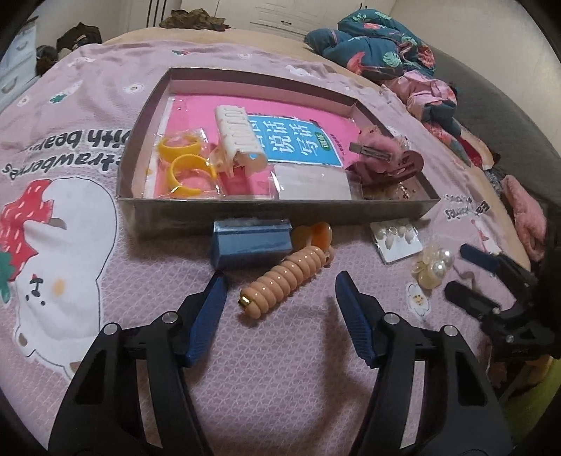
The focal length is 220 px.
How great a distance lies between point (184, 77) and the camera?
0.699 feet

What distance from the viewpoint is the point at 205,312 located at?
0.265ft

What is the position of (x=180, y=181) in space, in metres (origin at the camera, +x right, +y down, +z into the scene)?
(-0.072, -0.030, 0.142)

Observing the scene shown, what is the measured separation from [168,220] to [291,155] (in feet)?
0.468

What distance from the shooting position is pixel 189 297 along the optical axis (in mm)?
85

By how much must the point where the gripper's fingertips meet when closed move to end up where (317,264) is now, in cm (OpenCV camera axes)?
(2.3, -1.0, -0.3)

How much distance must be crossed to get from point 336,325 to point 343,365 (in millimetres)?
27

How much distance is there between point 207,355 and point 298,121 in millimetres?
264

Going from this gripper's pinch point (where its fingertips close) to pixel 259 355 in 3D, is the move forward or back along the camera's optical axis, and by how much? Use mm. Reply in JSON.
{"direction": "back", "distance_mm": 33}

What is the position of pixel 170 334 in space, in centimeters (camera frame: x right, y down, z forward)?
(-4.0, 4.0, 6.3)

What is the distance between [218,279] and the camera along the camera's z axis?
4.16 inches

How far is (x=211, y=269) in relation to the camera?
0.120 meters

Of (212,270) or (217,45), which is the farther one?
(217,45)

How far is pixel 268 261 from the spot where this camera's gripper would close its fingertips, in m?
0.016

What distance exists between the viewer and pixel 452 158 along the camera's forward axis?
16.46 inches

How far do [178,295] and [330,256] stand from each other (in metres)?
0.100

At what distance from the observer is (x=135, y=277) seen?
10.1 centimetres

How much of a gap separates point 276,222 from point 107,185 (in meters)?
0.138

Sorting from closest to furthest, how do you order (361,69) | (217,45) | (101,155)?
(101,155) → (217,45) → (361,69)

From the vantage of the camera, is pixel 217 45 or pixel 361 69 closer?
pixel 217 45

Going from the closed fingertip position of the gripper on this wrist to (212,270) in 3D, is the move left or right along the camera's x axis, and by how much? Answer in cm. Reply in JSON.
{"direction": "left", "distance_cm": 3.9}

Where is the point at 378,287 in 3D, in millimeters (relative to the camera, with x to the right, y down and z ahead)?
(75, 49, 147)

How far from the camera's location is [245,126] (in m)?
0.153

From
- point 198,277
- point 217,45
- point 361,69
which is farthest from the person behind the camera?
point 361,69

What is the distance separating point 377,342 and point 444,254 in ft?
0.516

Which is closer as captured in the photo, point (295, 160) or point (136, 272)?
point (136, 272)

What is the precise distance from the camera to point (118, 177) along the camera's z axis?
0.309 ft
